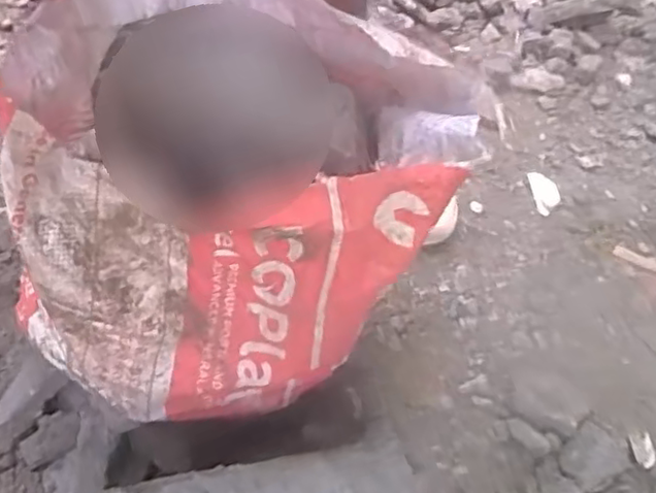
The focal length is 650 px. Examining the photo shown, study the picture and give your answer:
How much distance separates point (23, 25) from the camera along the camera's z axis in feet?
3.197

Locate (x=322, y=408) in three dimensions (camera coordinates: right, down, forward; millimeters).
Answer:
(-13, 175, 771)

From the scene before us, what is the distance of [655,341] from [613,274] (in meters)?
0.099

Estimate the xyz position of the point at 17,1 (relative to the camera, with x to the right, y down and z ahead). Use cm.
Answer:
(-51.7, -40.6, 98.4)

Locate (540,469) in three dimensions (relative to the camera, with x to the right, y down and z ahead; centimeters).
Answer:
(21.9, 23.0, 77.5)

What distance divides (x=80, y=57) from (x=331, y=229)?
8.97 inches

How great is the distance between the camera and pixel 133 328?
1.441 feet

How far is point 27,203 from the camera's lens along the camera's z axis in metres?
0.374

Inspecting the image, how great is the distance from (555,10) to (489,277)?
616mm

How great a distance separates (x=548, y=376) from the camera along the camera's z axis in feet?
2.672

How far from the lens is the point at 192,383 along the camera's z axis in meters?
0.476

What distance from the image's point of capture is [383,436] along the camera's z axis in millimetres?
508

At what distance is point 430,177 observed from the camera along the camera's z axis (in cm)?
37.2

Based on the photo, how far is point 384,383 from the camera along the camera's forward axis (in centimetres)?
80.0

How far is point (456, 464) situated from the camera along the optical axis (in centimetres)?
75.3

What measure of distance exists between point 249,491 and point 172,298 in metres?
0.139

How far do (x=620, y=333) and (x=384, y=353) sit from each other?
302 mm
